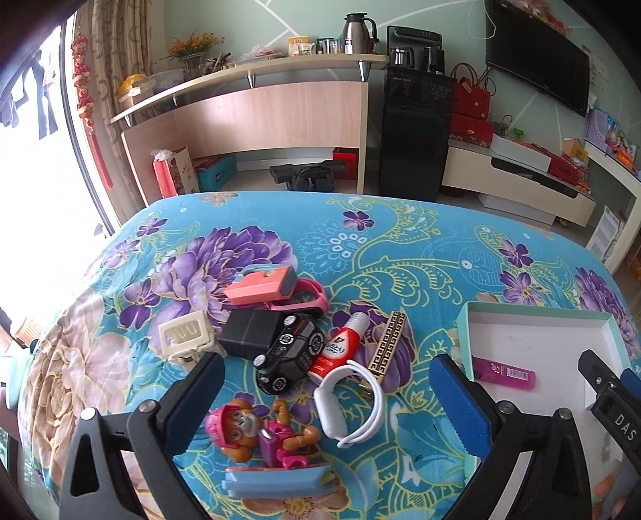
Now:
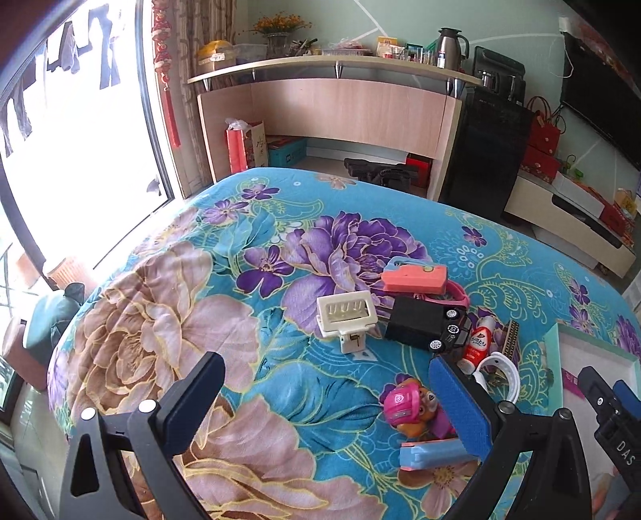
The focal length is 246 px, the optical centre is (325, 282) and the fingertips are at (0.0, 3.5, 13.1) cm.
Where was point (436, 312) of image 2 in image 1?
[269, 321]
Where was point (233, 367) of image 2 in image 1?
[114, 394]
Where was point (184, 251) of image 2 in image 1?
[88, 298]
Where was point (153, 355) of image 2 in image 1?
[70, 391]
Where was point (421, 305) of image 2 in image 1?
[257, 316]
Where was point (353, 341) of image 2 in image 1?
[190, 362]
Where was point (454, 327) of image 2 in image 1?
[288, 337]
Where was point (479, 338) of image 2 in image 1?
[336, 343]
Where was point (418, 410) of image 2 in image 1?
[227, 434]
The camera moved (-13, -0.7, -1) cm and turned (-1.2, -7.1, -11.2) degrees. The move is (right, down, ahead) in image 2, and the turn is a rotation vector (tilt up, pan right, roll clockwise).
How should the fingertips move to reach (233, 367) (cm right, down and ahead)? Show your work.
In image 1: (114, 394)
Lens distortion: too large to triangulate
Depth by eye ≈ 20.0 cm
Right of the camera ≈ -8.2 cm
Down from the camera ≈ 7.6 cm
From the fingertips = (right, down, depth) - fingertips = (-8.2, 7.6, 20.0) - (0.0, 3.5, 13.1) = (-8.2, 4.1, 6.9) cm
Between the fingers? no
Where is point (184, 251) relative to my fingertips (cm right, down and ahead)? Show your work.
In image 1: (88, 298)
Lens distortion: too large to triangulate
Depth by eye ≈ 28.3 cm
Right of the camera ≈ -18.4 cm
Down from the camera ≈ -4.0 cm
From the fingertips = (right, down, depth) - fingertips = (-18.4, -4.0, 28.3) - (0.0, 3.5, 13.1) = (-18.4, -7.5, 15.2) cm
Between the fingers? no
